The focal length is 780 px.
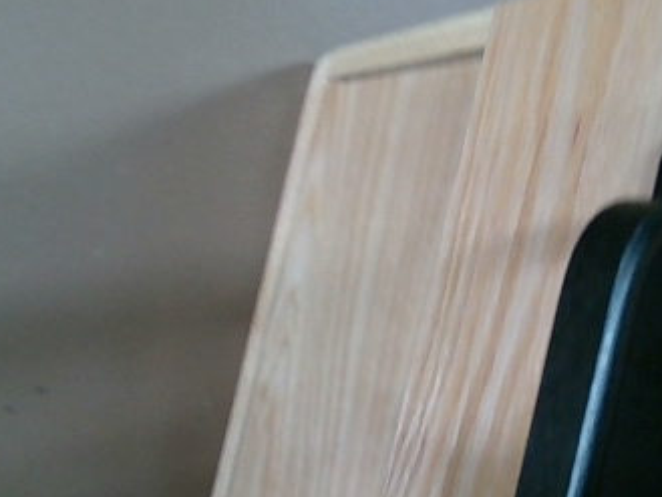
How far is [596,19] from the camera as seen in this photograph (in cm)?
21.0

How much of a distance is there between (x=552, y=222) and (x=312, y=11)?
0.725 feet

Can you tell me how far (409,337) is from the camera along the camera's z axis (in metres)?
0.271

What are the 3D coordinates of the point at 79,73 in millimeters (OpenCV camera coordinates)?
(-103, -71, 332)

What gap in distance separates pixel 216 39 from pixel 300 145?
6.0 centimetres

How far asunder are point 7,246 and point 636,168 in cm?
24.5

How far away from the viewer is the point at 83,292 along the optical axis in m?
0.337

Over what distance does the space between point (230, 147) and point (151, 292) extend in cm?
7.6

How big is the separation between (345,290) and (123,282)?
0.102 m

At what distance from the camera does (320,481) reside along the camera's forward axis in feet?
0.978

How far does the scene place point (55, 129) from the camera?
1.078 ft

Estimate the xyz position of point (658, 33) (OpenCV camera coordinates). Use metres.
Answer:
(0.080, -0.052, 0.191)

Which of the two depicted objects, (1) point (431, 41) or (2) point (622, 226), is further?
(1) point (431, 41)

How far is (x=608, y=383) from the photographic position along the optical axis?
128 millimetres

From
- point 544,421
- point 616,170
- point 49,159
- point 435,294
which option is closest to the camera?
point 544,421

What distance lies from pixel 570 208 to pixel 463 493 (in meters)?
0.082

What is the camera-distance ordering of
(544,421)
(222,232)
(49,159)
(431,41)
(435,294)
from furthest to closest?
(222,232) → (49,159) → (431,41) → (435,294) → (544,421)

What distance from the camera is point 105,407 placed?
0.345 metres

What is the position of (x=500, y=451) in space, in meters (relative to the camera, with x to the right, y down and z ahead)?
(0.045, 0.054, 0.202)

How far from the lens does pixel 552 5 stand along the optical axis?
0.738 feet

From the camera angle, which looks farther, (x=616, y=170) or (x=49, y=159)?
(x=49, y=159)

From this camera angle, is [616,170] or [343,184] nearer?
[616,170]

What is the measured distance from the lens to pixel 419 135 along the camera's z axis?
0.293m
